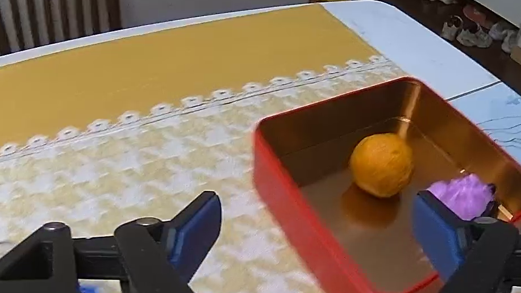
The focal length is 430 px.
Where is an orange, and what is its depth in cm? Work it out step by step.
Pixel: (383, 158)
Edge pixels: (381, 133), (381, 197)
Apparent span = 197 − 133 = 64 px
True span ≈ 5.3 cm
Distance from the camera = focal length × true span ÷ apparent span = 430 × 5.3 ÷ 64 = 35.6 cm
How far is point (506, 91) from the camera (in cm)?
54.1
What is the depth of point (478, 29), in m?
2.239
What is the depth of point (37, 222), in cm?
29.8
